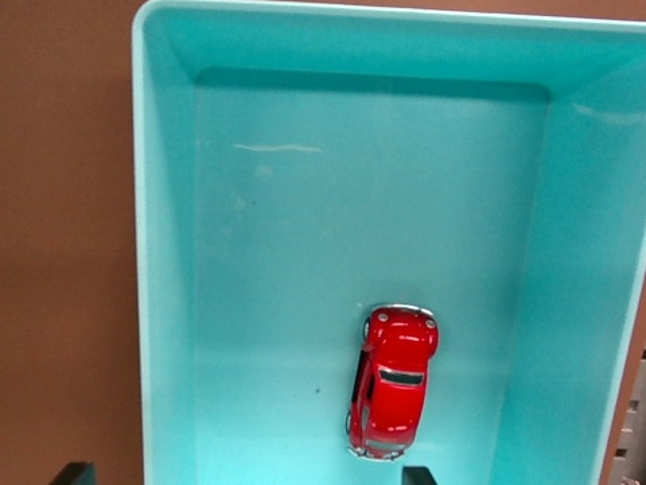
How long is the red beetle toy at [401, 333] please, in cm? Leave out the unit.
11

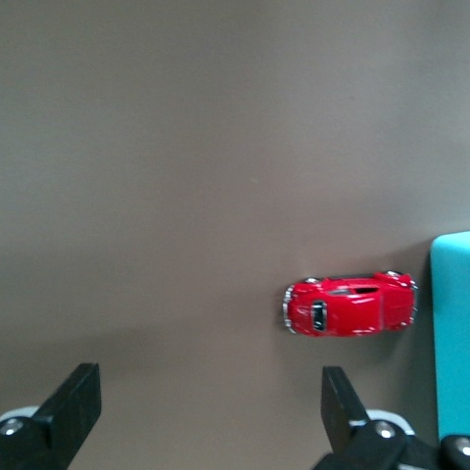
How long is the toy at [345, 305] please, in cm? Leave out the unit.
8

